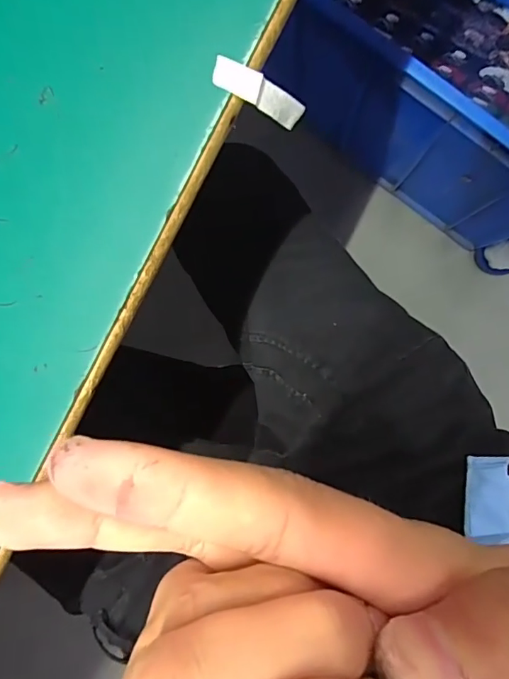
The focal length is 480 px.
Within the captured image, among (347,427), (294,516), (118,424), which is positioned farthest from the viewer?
(118,424)

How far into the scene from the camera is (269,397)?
0.443 meters

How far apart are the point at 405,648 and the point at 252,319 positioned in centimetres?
35.9

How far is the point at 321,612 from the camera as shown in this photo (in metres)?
0.084

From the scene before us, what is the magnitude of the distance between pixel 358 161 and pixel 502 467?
713 millimetres

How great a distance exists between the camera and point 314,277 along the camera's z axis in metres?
0.410

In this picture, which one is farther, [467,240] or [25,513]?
[467,240]

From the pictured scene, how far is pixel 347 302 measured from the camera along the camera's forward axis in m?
0.408

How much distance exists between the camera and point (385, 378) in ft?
1.270

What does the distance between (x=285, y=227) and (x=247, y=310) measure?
0.082 m

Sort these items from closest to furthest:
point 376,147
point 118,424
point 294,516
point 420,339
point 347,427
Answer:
point 294,516
point 347,427
point 420,339
point 118,424
point 376,147

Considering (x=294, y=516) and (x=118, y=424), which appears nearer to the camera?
(x=294, y=516)

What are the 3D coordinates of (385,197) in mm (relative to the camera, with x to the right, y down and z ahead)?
(251, -273, 921)

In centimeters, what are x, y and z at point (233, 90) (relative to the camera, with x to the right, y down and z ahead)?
(-0.9, -10.8, 20.8)

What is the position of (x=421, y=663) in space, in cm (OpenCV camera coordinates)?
(2.8, 5.4, 8.1)

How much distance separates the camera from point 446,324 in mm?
962

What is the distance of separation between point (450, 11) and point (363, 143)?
286 mm

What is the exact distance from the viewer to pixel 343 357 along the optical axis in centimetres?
39.4

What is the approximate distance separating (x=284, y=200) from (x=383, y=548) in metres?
0.363

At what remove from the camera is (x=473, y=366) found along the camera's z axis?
0.971 metres

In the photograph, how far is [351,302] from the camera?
40.9 centimetres

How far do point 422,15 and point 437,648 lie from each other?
3.343ft

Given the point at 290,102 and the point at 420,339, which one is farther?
the point at 420,339
